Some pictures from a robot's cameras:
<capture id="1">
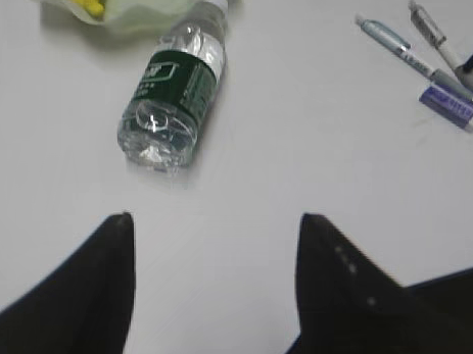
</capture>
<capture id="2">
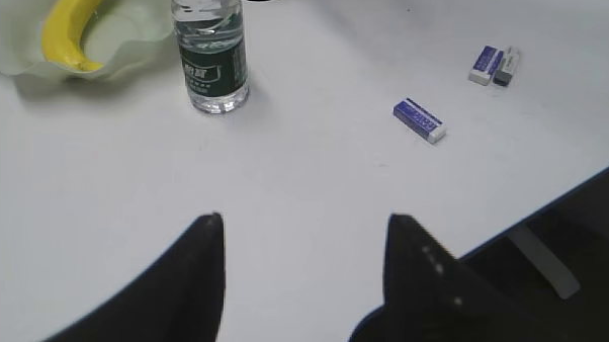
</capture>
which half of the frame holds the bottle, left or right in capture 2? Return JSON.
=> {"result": "left"}
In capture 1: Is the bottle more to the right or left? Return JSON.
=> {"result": "left"}
